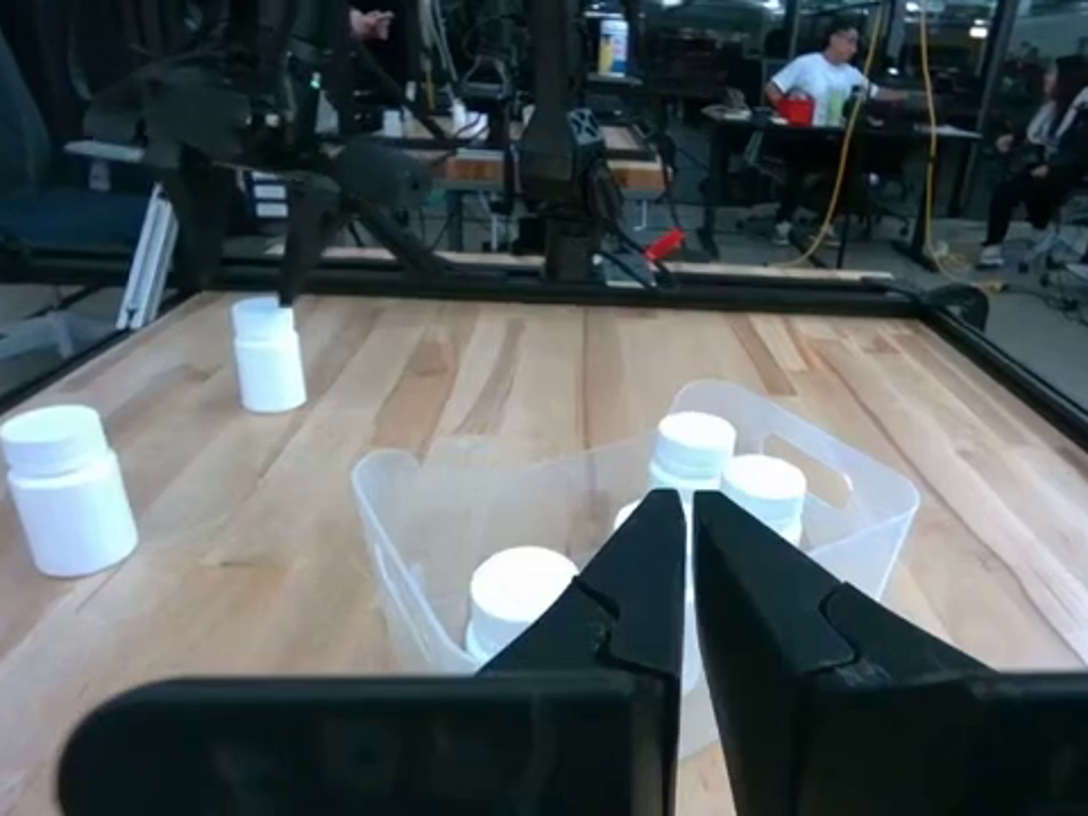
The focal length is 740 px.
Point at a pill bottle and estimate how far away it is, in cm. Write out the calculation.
Location: (765, 486)
Edge pixels: (732, 461), (800, 510)
Size in pixels = sqrt((800 - 732)^2 + (510 - 461)^2) = 84 px
Physical size ≈ 3.5 cm
Depth = focal length * physical size / size in pixels = 740 * 3.5 / 84 = 30.8 cm
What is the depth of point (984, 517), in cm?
43.5
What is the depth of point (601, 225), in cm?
72.0
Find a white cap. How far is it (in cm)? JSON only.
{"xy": [55, 440], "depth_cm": 31.7}
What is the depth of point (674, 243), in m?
0.80
